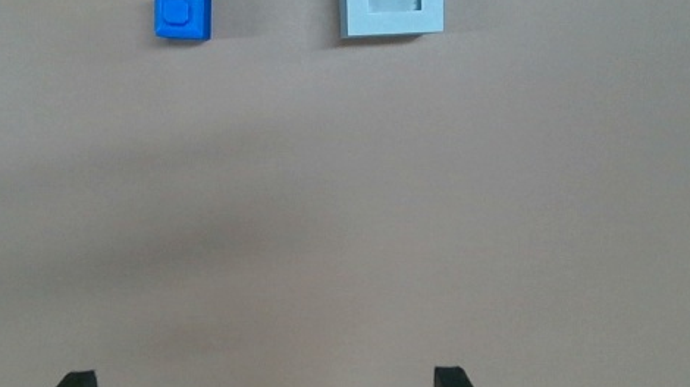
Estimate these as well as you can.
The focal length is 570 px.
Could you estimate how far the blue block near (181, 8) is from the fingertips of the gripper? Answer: 42.9 cm
